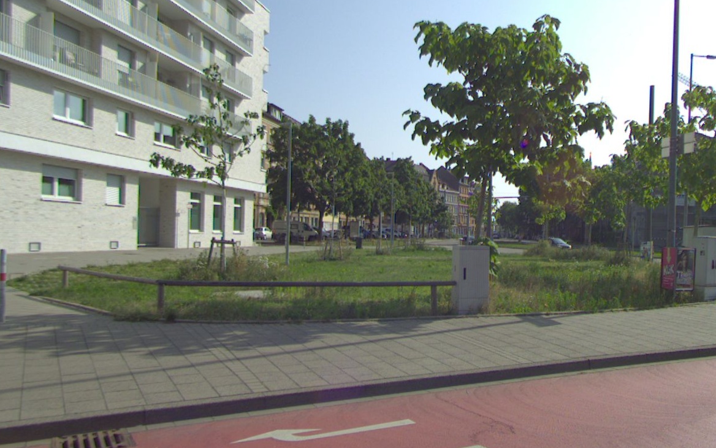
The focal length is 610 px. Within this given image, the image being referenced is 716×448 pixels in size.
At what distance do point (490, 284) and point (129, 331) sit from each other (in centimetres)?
713

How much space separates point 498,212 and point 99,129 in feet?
108

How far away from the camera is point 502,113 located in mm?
10872

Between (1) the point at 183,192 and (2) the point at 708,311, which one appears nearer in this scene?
(2) the point at 708,311

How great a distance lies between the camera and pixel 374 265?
23.5m

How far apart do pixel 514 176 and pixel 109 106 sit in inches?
867

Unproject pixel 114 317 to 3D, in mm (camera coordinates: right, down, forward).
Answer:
(-3470, 1296, 9039)

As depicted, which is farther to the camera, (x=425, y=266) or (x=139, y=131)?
(x=139, y=131)

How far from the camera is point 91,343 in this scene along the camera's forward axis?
23.8ft

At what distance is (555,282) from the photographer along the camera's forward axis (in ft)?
45.3

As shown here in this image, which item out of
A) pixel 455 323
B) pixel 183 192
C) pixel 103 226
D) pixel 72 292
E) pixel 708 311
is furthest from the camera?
pixel 183 192

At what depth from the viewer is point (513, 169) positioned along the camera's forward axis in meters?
12.5

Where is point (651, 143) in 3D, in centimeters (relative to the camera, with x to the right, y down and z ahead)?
(881, -234, 1764)

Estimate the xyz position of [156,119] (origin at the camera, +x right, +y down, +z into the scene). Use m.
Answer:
(-10.25, -5.11, 32.34)

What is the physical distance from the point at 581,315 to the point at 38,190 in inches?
884

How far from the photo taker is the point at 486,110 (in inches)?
440

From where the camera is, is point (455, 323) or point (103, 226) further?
point (103, 226)

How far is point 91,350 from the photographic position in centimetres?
698

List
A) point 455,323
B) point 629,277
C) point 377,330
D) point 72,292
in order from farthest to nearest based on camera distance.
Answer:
1. point 629,277
2. point 72,292
3. point 455,323
4. point 377,330

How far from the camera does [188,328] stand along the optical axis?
27.2ft

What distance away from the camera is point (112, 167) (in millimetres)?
29370

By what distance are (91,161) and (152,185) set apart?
25.8 ft

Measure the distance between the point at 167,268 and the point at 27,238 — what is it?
8.17 metres
